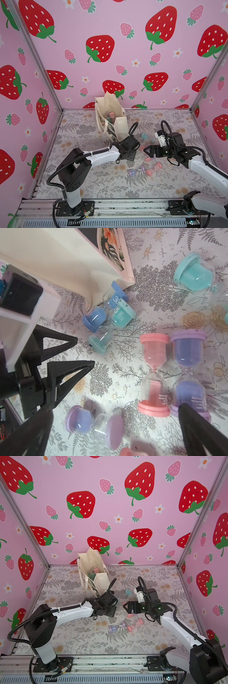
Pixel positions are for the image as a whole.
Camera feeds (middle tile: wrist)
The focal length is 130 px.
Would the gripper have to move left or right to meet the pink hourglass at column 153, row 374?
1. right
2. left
1
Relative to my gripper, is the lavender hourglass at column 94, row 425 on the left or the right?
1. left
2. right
1
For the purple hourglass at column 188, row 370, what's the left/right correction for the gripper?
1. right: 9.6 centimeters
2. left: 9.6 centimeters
1
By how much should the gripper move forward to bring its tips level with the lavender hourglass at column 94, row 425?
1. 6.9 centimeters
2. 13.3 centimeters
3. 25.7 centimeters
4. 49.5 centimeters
1
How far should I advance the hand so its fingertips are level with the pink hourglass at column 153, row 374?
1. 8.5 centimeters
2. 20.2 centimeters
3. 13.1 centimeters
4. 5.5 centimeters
1
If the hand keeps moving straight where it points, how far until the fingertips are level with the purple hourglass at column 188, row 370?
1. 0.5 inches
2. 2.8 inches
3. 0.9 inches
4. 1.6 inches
2
